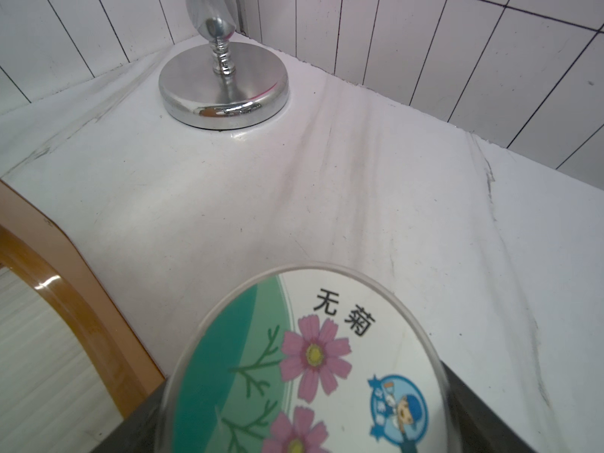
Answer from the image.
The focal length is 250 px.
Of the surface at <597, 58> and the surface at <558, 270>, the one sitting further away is the surface at <597, 58>.
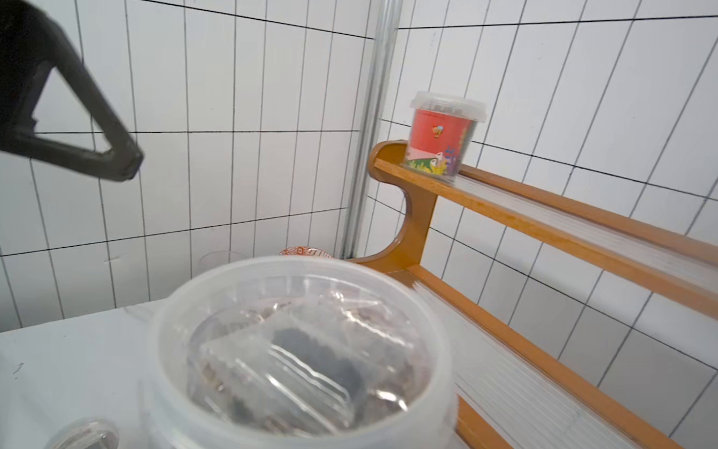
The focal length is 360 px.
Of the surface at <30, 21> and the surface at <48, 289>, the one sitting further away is the surface at <48, 289>.
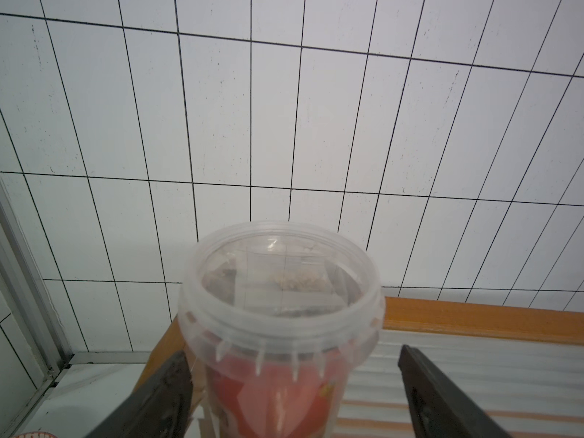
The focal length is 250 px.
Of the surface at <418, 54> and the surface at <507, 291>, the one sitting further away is the surface at <507, 291>.
